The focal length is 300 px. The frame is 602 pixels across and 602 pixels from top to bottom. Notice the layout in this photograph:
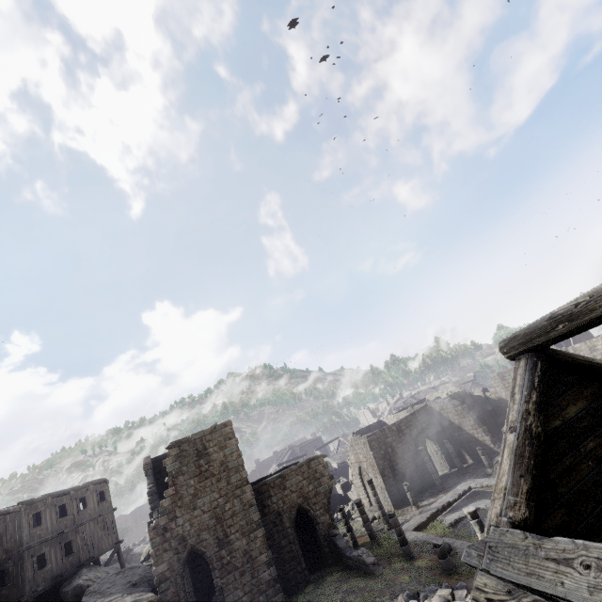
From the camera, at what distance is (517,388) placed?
460 centimetres

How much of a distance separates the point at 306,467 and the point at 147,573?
12.1 metres

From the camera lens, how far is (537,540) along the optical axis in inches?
111

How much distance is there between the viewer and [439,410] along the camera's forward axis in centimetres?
3503

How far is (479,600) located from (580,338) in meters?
70.0

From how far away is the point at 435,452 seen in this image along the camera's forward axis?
3438 cm

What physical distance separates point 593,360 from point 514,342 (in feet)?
4.13

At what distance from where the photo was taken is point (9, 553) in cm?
2053

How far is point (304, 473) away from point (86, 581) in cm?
1703

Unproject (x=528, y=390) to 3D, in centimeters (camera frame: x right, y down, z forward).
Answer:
(336, 133, 445)

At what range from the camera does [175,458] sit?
745 inches

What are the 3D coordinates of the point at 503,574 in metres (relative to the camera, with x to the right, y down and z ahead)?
(1.98, 2.67, 2.94)

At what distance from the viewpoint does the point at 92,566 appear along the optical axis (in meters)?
24.4

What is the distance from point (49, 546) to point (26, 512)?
3164 millimetres

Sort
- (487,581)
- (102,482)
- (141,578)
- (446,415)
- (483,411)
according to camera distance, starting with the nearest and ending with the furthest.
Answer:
(487,581), (141,578), (102,482), (446,415), (483,411)

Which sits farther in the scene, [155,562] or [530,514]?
[155,562]

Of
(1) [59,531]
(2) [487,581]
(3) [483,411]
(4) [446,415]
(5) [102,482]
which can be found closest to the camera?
(2) [487,581]

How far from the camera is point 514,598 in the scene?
274cm

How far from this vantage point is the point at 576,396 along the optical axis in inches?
185

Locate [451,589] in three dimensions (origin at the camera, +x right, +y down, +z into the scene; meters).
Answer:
(6.31, 12.13, 12.66)

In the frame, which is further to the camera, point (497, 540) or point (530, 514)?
point (530, 514)

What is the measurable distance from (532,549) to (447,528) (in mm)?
25639
